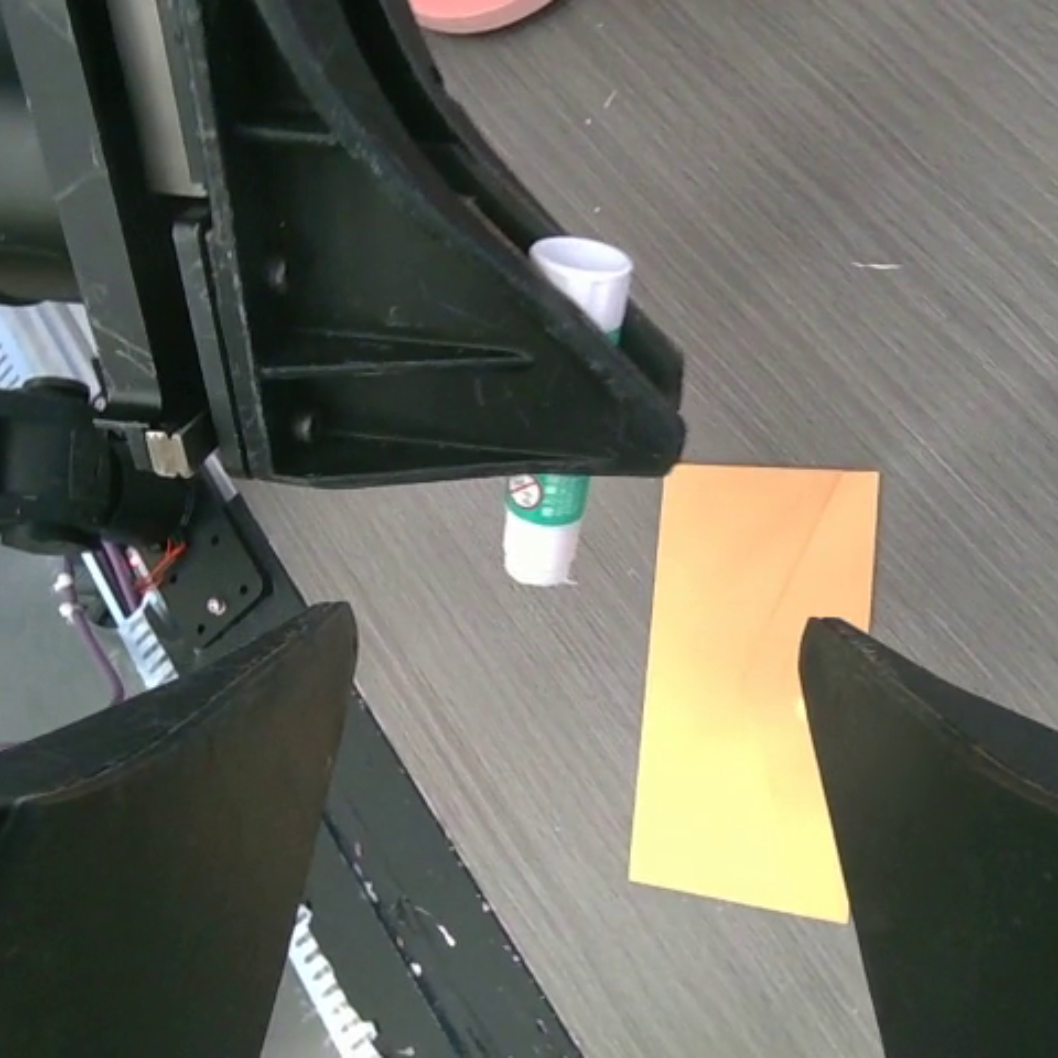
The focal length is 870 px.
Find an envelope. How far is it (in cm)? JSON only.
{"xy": [765, 545], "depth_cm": 44.2}
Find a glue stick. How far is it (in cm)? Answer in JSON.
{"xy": [589, 270], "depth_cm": 16.2}
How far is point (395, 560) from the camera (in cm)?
51.2
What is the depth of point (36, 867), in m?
0.066
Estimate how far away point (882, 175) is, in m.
0.444
